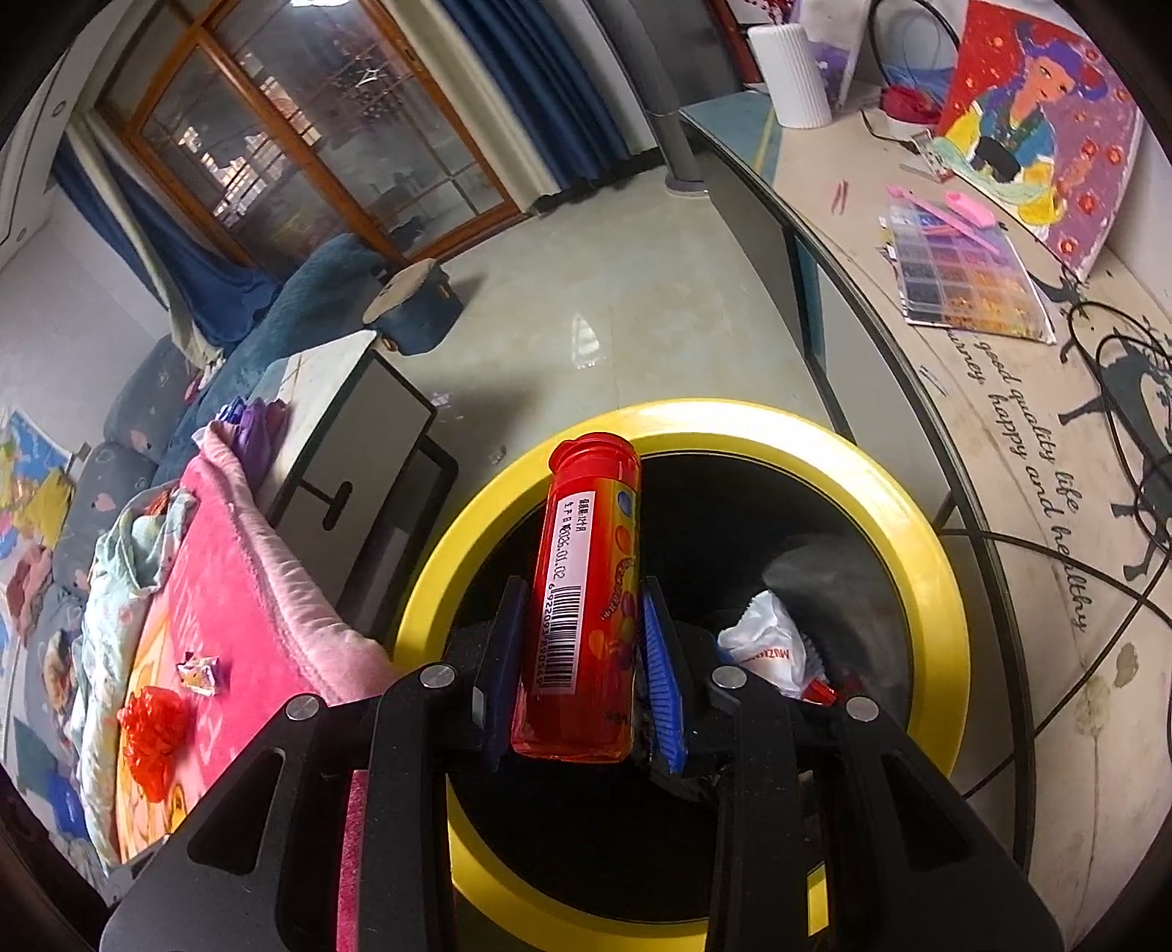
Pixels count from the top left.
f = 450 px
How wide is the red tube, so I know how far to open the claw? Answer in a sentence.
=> In reality, the red tube is 27 mm wide.
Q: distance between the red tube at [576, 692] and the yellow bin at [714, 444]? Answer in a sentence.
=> The yellow bin at [714, 444] lies at a distance from the red tube at [576, 692] of about 154 mm.
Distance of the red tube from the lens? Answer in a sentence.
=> The red tube lies at roughly 93 mm from the camera.
